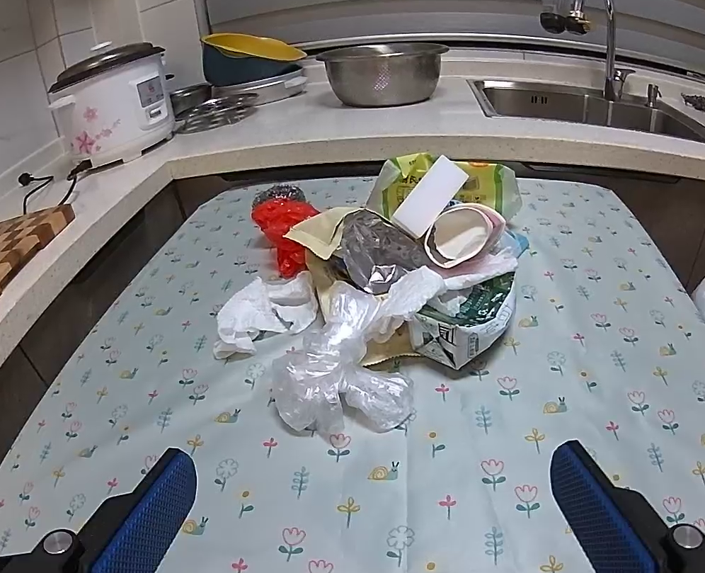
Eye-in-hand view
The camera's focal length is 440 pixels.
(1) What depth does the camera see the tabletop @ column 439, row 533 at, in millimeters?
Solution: 232 millimeters
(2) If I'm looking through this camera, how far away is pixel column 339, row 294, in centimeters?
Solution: 32.5 centimeters
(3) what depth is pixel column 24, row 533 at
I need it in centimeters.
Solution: 23.9 centimeters
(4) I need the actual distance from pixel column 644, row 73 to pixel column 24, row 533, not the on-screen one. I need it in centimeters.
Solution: 156.8 centimeters
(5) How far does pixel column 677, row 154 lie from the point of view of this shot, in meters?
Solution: 0.562 meters
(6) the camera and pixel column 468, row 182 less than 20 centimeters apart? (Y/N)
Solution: N
